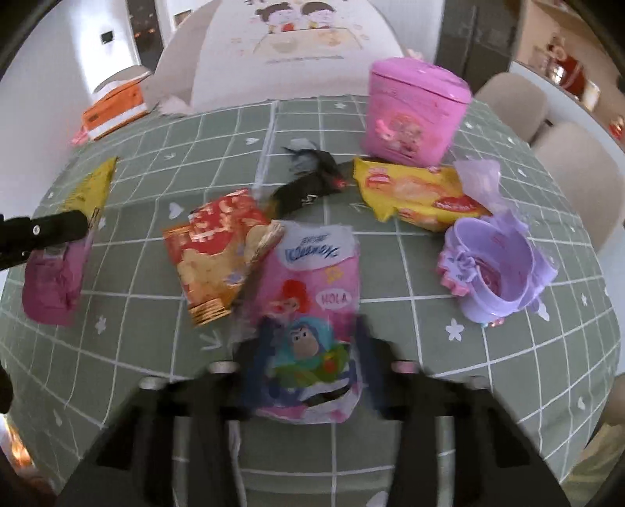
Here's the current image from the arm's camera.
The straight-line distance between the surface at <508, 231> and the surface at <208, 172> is 0.238 metres.
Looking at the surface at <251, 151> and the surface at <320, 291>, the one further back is the surface at <251, 151>.
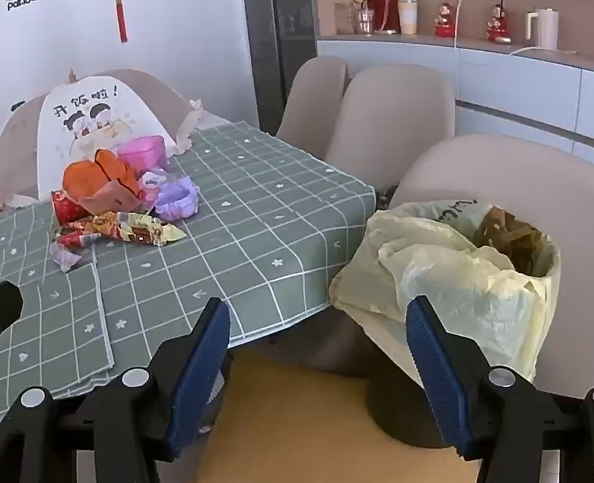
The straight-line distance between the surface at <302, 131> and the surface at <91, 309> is 1.246 metres.
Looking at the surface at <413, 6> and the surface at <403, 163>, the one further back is the surface at <413, 6>.
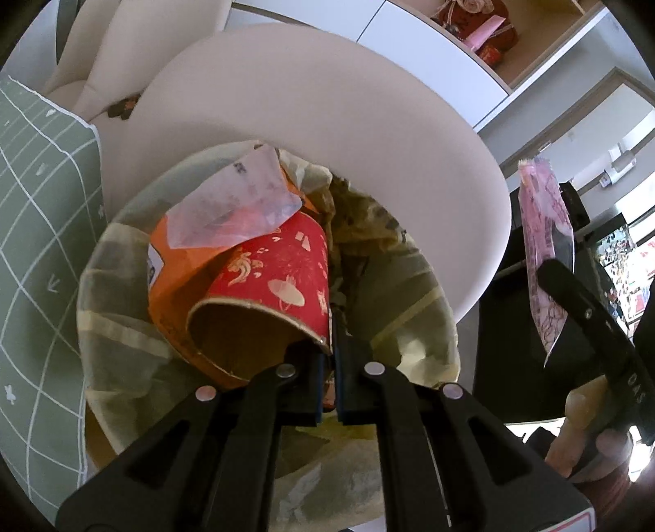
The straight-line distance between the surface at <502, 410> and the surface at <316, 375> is 1.543 metres.
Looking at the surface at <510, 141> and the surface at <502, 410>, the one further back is the surface at <510, 141>.
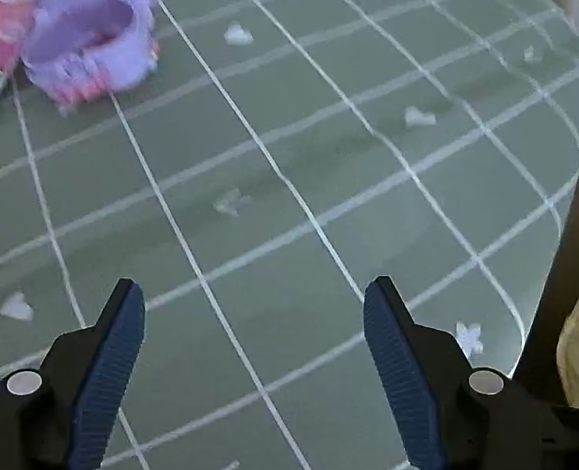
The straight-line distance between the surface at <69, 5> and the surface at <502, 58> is 0.236 metres.
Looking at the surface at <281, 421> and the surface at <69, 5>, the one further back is the surface at <69, 5>.
